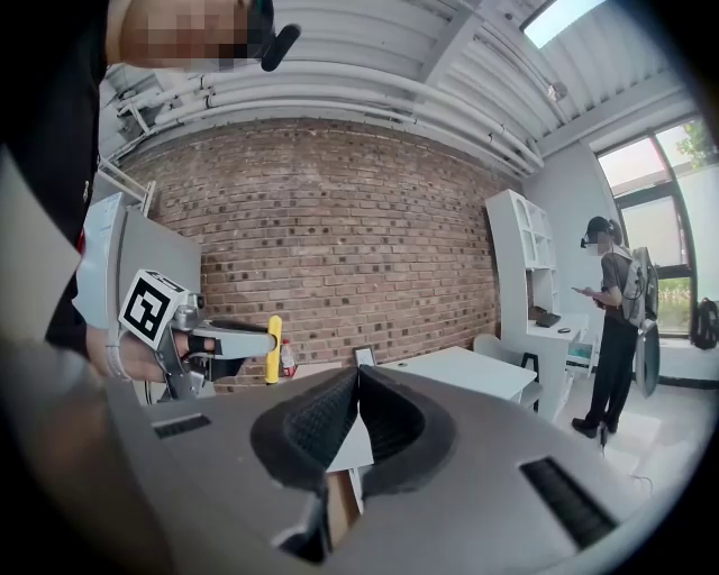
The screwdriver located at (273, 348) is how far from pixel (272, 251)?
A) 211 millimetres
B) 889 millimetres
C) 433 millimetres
B) 889 millimetres
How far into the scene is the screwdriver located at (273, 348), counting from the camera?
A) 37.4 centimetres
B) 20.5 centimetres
B) 20.5 centimetres
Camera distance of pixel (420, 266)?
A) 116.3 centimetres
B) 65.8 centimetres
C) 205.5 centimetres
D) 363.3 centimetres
A) 116.3 centimetres
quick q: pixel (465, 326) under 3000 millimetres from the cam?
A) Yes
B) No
A) Yes
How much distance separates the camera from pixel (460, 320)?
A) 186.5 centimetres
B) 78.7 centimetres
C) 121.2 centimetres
C) 121.2 centimetres
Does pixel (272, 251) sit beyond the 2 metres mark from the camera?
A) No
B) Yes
A) No
